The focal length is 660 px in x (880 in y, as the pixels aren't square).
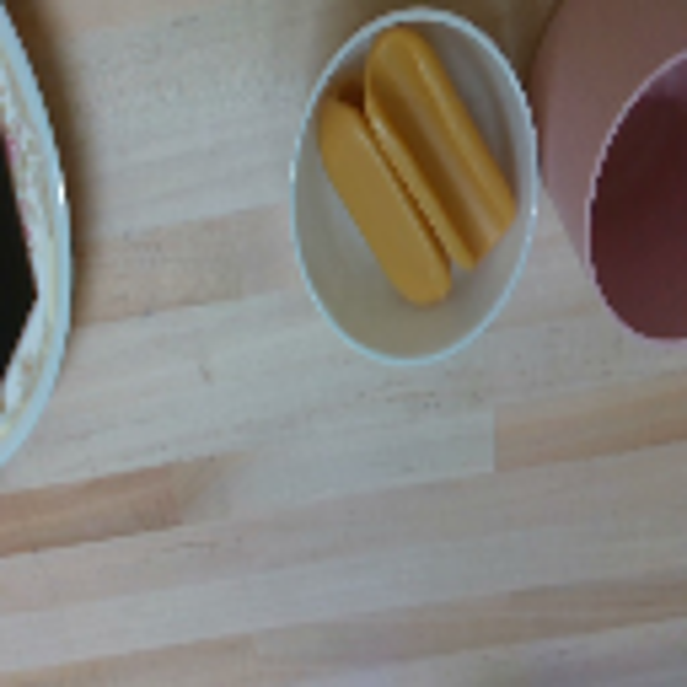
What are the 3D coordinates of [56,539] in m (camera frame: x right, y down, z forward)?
(-0.162, 0.084, 0.377)

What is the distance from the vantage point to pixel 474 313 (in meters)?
0.308

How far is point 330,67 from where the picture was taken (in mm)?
286

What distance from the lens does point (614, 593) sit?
0.394 metres

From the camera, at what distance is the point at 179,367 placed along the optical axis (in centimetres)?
34.8

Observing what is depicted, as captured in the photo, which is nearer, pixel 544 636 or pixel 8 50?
pixel 8 50

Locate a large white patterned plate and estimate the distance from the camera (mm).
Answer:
[50,244], 309 mm

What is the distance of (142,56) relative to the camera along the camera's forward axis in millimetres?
307

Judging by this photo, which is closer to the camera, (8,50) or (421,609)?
(8,50)

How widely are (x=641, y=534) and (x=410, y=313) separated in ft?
0.580

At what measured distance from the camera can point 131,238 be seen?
0.331 meters

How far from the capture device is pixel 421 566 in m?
0.387

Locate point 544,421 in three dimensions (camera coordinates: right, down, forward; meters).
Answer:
(0.107, 0.032, 0.357)

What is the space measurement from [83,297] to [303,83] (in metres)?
0.136

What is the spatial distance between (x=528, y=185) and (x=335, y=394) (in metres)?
0.126

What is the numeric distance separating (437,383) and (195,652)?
0.193 metres

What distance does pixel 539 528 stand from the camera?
1.243 ft

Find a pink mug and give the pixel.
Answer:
(630, 190)

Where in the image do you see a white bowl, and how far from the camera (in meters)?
(410, 185), 0.300 meters
